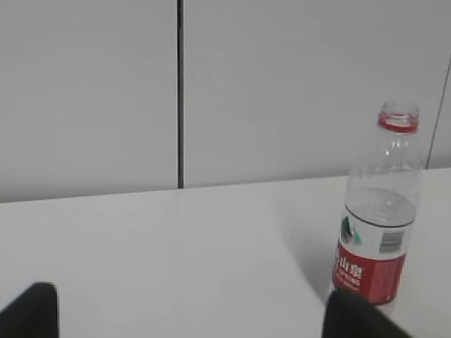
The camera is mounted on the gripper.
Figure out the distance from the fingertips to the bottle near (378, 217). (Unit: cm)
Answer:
33
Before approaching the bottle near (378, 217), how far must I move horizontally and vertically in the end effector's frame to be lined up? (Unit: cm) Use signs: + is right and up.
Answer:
[15, -10]
